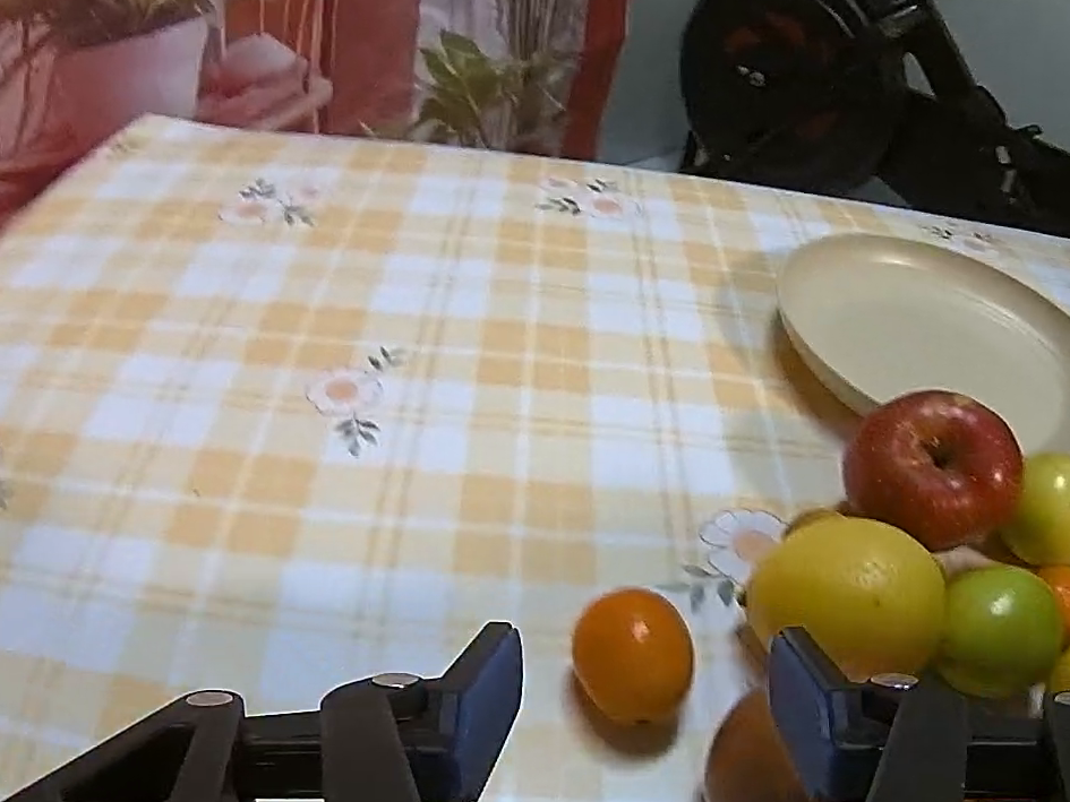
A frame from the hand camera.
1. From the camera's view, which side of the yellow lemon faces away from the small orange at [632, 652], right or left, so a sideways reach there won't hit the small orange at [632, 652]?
right
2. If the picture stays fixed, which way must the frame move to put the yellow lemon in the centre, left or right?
right
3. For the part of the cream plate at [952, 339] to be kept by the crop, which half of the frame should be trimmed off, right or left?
left
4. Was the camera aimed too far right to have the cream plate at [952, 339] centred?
no
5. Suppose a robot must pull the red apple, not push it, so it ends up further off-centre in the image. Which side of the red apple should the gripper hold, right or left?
right
